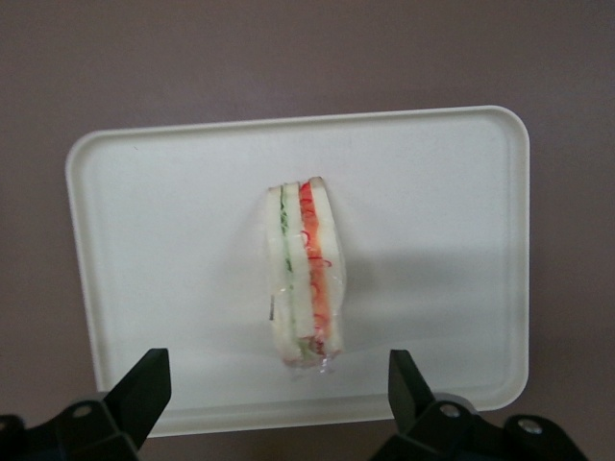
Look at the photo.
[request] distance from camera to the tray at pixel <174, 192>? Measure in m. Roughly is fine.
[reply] Roughly 0.31 metres
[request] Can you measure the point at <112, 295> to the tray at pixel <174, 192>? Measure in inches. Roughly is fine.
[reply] Roughly 4 inches
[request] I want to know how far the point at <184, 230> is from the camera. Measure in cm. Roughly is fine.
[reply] Roughly 32 centimetres
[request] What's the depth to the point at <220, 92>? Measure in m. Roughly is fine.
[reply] Roughly 0.31 metres
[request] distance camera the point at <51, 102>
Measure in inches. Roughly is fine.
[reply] Roughly 12 inches
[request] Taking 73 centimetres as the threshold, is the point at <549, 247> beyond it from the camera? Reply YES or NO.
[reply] NO
